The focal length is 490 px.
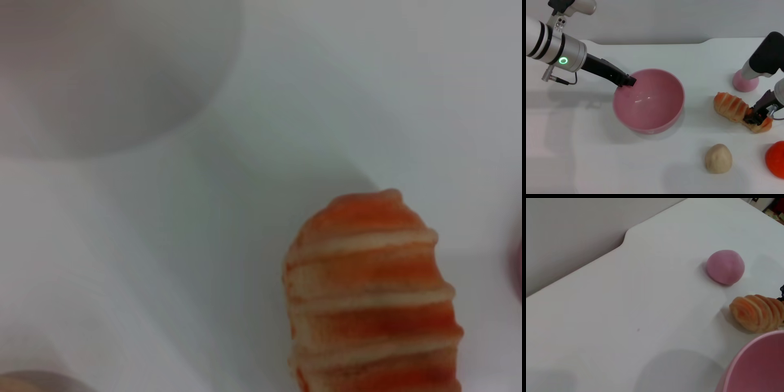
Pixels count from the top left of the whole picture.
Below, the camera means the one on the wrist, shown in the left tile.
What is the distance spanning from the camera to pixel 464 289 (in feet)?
0.706

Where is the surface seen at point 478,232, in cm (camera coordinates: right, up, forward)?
(9.3, -1.6, 21.9)

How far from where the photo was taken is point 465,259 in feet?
0.709

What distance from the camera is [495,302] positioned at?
0.215 m

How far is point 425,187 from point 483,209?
0.028 meters

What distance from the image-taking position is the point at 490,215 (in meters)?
0.221

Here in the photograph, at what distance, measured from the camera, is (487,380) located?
0.685 ft

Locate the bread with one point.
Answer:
(371,303)

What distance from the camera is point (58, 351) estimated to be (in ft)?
0.605

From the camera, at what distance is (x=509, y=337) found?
21.3cm

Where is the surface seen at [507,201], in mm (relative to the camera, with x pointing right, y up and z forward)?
(107, -2, 223)

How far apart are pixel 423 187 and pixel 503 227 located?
0.130ft

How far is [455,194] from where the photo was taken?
8.67 inches
